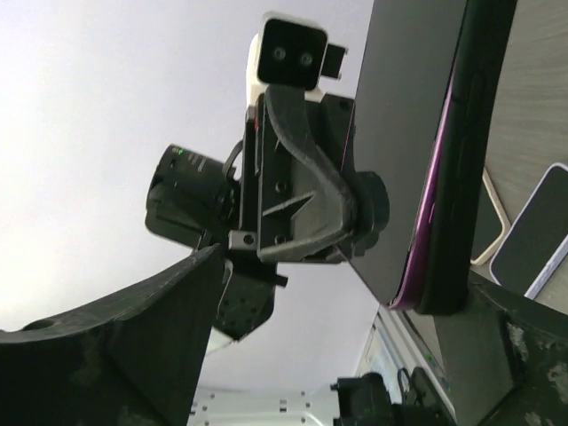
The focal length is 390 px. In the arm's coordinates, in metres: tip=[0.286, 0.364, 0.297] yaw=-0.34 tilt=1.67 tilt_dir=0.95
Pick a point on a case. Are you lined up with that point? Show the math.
Case: at (480, 124)
Spot straight below the gripper: right of the image
Error right in the image: about 0.074 m, after correcting for the viewing angle (in raw pixels, the point is left of the landing spot)
Error up in the image: about -0.025 m
Image right, in the arm's axes = (cos(yaw), sin(yaw)) = (cos(-0.34), sin(-0.34)) = (0.943, -0.333)
Image up, in the arm's axes = (-sin(yaw), cos(yaw)) = (0.333, 0.943)
Move = error right * image right + error up * image up = 0.074 * (0.943, -0.333) + (-0.025) * (0.333, 0.943) = (0.061, -0.048) m
Target = tip + move = (0.286, 0.364) + (0.061, -0.048) = (0.347, 0.316) m
Distance to move = sqrt(0.061^2 + (-0.048)^2) = 0.078 m
Lined up (within 0.02 m)? 0.078 >= 0.02, so no
